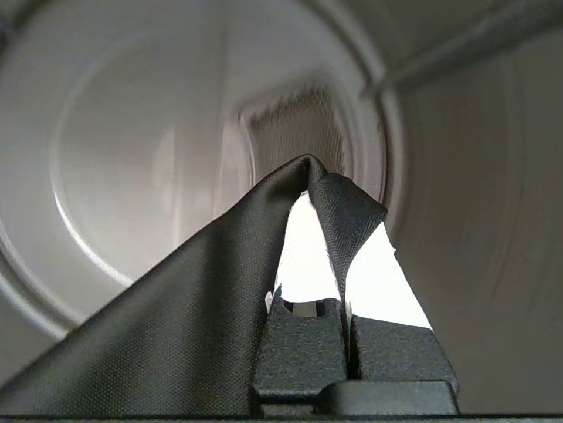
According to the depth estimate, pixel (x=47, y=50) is 54.7 cm from the camera.
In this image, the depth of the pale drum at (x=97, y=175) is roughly 59.4 cm.
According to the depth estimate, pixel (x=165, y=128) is 60.1 cm from the camera.
